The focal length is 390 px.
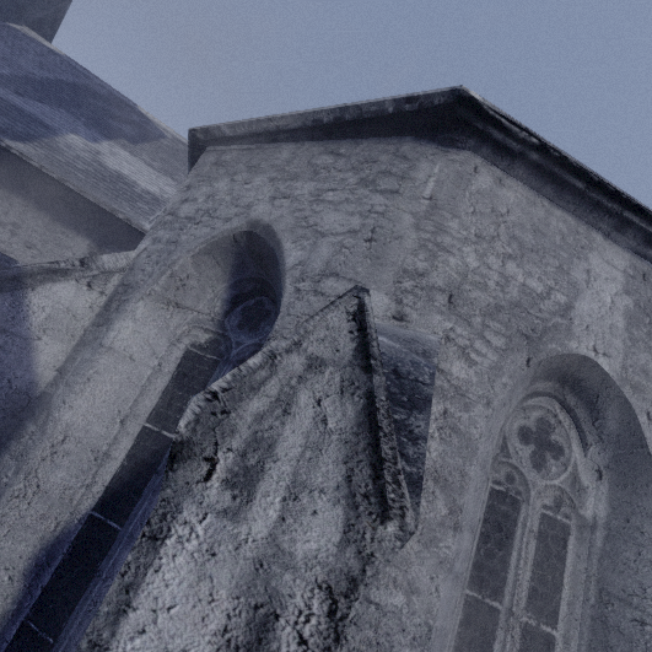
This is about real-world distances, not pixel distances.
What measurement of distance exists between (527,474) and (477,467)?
629mm

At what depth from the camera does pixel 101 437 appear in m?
2.86

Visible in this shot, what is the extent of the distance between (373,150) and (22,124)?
6.57 meters

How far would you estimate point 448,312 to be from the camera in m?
2.50

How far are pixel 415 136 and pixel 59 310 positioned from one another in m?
3.16

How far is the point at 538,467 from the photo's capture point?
8.92 feet

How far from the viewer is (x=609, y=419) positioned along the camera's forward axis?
2.80 meters

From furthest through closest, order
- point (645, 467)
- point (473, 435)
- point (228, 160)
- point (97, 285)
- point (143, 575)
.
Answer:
point (228, 160)
point (97, 285)
point (645, 467)
point (473, 435)
point (143, 575)

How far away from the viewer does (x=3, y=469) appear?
2715mm

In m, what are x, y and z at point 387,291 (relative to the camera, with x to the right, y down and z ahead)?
(0.39, -0.22, 2.48)

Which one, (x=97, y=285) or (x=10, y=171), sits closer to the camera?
(x=97, y=285)

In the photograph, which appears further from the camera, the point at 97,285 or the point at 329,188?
the point at 97,285

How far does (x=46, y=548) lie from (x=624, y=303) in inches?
175

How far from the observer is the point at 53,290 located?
3.09 metres

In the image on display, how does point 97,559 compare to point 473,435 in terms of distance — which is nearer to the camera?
point 473,435

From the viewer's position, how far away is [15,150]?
17.5 feet

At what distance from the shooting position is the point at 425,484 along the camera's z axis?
7.05 ft

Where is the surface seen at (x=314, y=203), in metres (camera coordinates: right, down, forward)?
(-0.09, -0.96, 3.01)

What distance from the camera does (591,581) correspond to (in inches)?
98.8

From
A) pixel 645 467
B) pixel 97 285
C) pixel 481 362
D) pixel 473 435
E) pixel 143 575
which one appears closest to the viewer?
pixel 143 575

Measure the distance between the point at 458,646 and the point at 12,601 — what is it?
2730mm

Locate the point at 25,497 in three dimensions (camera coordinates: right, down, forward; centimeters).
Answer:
(-198, 112, 259)

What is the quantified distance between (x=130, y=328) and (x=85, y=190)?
12.7ft
